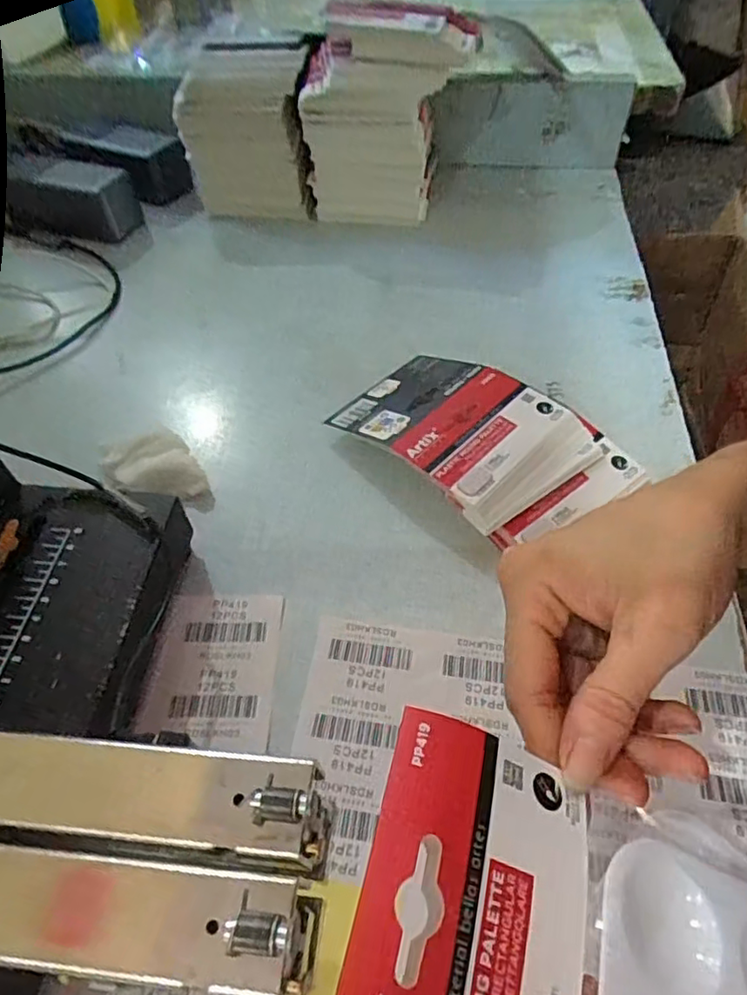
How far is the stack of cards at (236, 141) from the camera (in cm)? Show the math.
Edges: (244, 42), (244, 218)
True size ≈ 17.2 cm
Apparent size = 218 - 42 = 176 px
Focal length ≈ 600 px
Distance from the camera = focal length × true size / apparent size = 600 × 17.2 / 176 = 58.6 cm
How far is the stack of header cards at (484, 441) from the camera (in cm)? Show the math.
Edges: (325, 421), (645, 482)
True size ≈ 21.0 cm
Apparent size = √((645 - 325)² + (482 - 421)²) = 326 px
Distance from the camera = focal length × true size / apparent size = 600 × 21.0 / 326 = 38.7 cm
